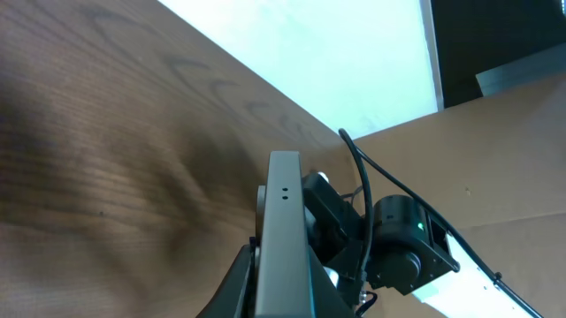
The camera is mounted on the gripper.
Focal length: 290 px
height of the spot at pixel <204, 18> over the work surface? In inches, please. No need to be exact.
Roughly 1 inch.
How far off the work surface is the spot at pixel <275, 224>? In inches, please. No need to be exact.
Roughly 10 inches.
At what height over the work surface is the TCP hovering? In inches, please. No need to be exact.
Roughly 10 inches.
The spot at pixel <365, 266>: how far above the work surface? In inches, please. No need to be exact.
Roughly 9 inches.
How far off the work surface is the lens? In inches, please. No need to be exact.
Roughly 12 inches.
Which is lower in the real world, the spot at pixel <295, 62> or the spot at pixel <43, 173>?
The spot at pixel <43, 173>.
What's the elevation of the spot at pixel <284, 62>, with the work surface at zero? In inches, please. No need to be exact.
Roughly 3 inches.
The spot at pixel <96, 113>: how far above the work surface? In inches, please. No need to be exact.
Roughly 0 inches.
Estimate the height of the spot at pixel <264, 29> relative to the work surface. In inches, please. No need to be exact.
Roughly 4 inches.
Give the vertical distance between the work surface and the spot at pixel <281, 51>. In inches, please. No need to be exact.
Roughly 3 inches.
